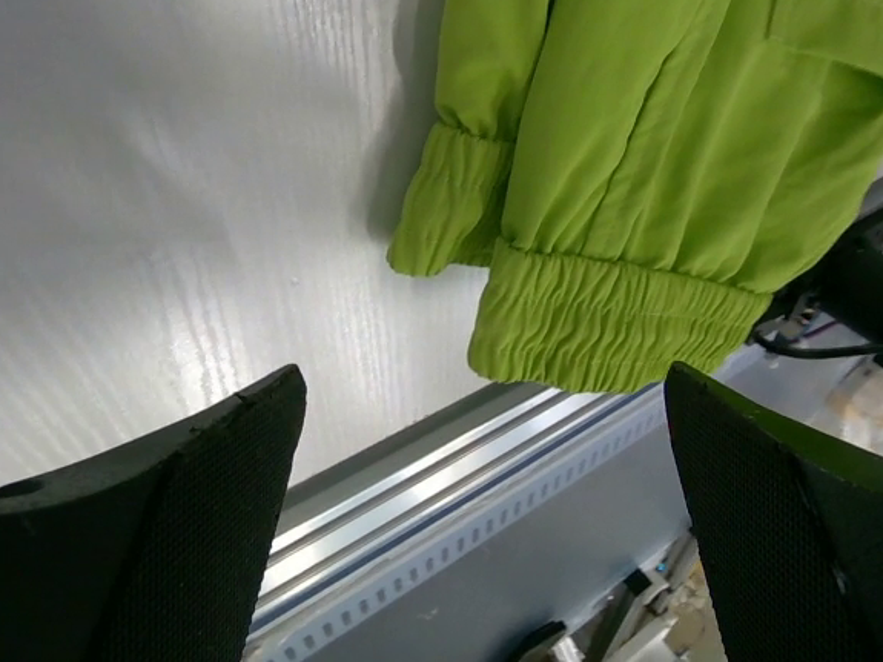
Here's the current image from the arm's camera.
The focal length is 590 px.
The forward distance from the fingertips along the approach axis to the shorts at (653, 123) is 6.8 centimetres.
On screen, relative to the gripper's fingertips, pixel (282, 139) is higher.
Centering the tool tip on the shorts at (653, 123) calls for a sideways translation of 5.2 centimetres to the right.
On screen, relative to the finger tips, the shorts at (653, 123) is higher.
